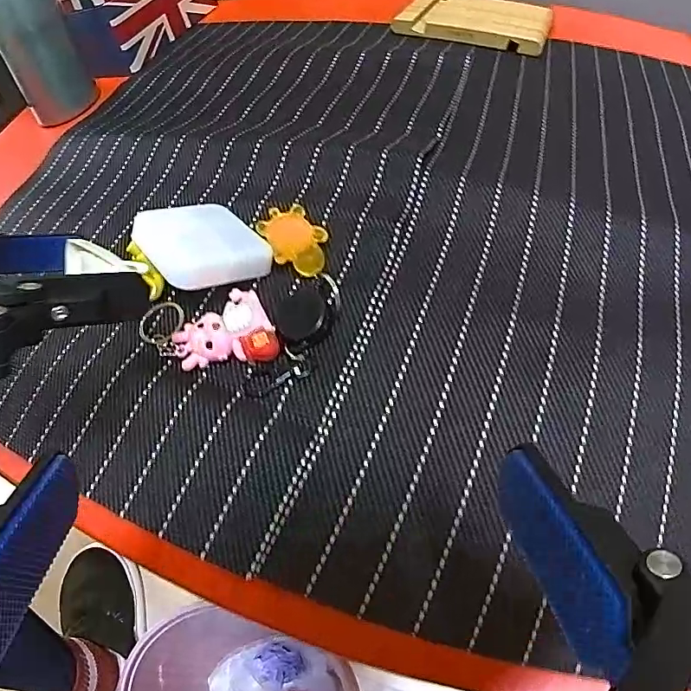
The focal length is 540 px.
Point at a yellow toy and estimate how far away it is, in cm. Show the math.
Position in the image: (292, 236)
Edges: (275, 262), (311, 224)
Apparent size = √((311 - 275)² + (262 - 224)²) = 52 px
Real size ≈ 2.6 cm
Distance = focal length · real size / apparent size = 540 · 2.6 / 52 = 27.0 cm
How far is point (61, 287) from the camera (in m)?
0.167
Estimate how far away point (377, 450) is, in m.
0.196
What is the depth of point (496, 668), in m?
0.136
